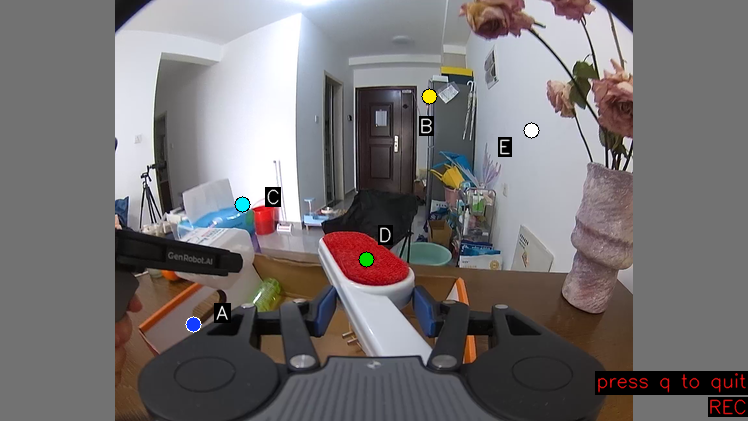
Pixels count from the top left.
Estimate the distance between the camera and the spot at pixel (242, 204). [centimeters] ~285.2 cm
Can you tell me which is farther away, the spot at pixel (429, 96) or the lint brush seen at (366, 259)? the spot at pixel (429, 96)
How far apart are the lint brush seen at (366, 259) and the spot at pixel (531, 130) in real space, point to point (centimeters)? ~135.8 cm
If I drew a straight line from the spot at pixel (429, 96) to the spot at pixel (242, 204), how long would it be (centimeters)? ~272.1 cm
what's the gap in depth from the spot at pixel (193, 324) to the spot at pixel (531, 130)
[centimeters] ~80.2 cm
